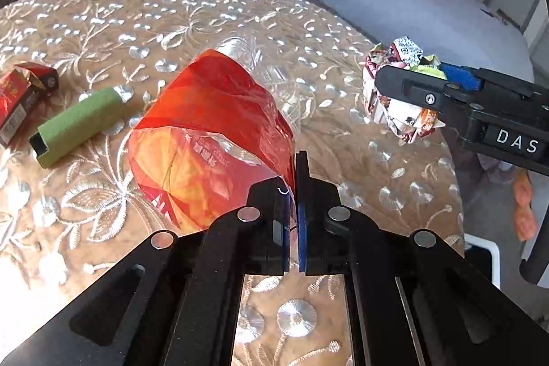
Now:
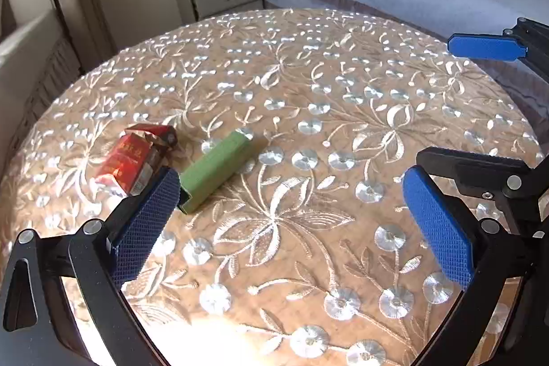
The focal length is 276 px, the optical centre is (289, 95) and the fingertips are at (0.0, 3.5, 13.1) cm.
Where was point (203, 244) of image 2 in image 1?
[52, 205]
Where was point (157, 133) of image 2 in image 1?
[39, 74]
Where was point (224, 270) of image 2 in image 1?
[65, 238]
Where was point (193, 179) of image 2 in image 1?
[53, 131]
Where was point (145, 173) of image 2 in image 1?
[17, 115]
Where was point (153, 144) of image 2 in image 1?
[31, 85]
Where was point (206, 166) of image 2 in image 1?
[68, 119]
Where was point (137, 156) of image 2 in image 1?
[13, 95]
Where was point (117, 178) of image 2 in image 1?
out of view
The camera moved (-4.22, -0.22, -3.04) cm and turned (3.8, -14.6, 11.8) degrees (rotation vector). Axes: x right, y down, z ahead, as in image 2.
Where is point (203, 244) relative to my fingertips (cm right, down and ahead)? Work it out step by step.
Match in image 1: (52, 205)
Lens distortion: too large to triangulate
Estimated depth ~ 18.6 cm
Right of the camera ~ -6.7 cm
Down from the camera ~ 11.7 cm
From the fingertips = (right, down, depth) - fingertips = (-6.7, 11.7, 18.6) - (0.0, 3.5, 13.1) = (-6.7, 8.2, 5.5) cm
Is that point where the fingertips would close? no
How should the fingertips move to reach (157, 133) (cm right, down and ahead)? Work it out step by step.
Match in image 1: (39, 74)
Lens distortion: too large to triangulate
Estimated depth ~ 25.2 cm
Right of the camera ~ -13.2 cm
Down from the camera ~ 3.8 cm
From the fingertips = (right, down, depth) - fingertips = (-13.2, 3.8, 25.2) - (0.0, 3.5, 13.1) = (-13.2, 0.3, 12.1) cm
Is that point where the fingertips would close? no
